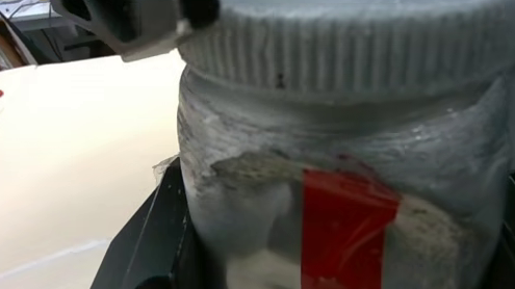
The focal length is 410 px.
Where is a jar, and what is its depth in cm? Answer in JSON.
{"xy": [317, 148], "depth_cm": 5.4}
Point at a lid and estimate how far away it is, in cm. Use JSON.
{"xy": [331, 21], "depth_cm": 4.9}
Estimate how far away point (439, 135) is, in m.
0.06
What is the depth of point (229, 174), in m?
0.06
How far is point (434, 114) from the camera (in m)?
0.05
